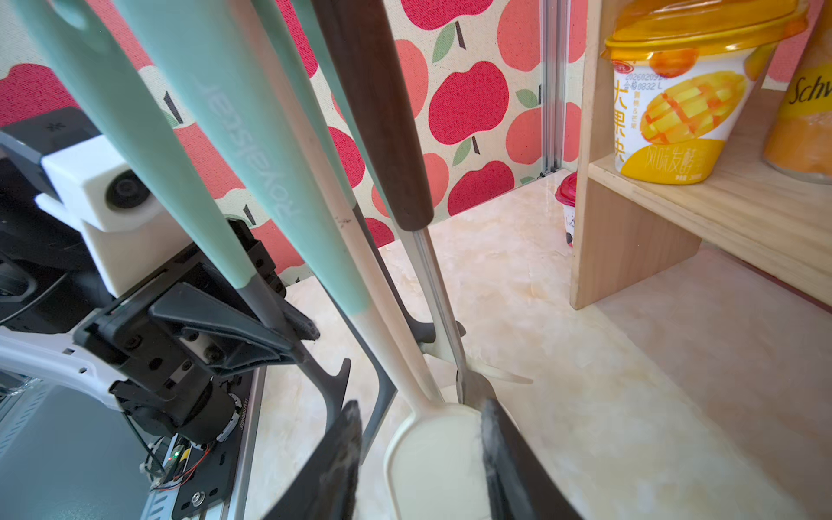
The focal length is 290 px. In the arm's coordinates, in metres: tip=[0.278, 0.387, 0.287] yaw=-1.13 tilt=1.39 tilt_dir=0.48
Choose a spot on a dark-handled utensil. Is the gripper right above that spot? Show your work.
Dark-handled utensil: pixel (374, 112)
Where the gripper would land: below the picture
Error right in the picture: about 0.003 m
Error up in the picture: about 0.057 m
Picture right, in the arm's axes = (cos(yaw), sin(yaw)) = (cos(-1.13), sin(-1.13)) = (0.427, -0.904)
Picture up, in the arm's axes = (-sin(yaw), cos(yaw)) = (0.904, 0.427)
Move = error right * picture right + error up * picture up = 0.003 * (0.427, -0.904) + 0.057 * (0.904, 0.427) = (0.053, 0.022) m
Goal = tip + move = (0.278, 0.387) + (0.053, 0.022) = (0.331, 0.409) m
Distance to move = sqrt(0.053^2 + 0.022^2) = 0.057 m
Lined up (within 0.02 m)? 0.057 >= 0.02, so no
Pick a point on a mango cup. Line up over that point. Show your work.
Mango cup: pixel (675, 103)
Where the gripper would land: below the picture
Error right in the picture: about 0.181 m
Error up in the picture: about 0.168 m
Picture right, in the arm's axes = (cos(yaw), sin(yaw)) = (cos(-1.13), sin(-1.13)) = (0.427, -0.904)
Picture up, in the arm's axes = (-sin(yaw), cos(yaw)) = (0.904, 0.427)
Move = error right * picture right + error up * picture up = 0.181 * (0.427, -0.904) + 0.168 * (0.904, 0.427) = (0.229, -0.092) m
Goal = tip + move = (0.278, 0.387) + (0.229, -0.092) = (0.507, 0.295) m
Distance to move = sqrt(0.229^2 + (-0.092)^2) = 0.247 m
Lined up before moving (within 0.02 m)? 0.247 >= 0.02, so no
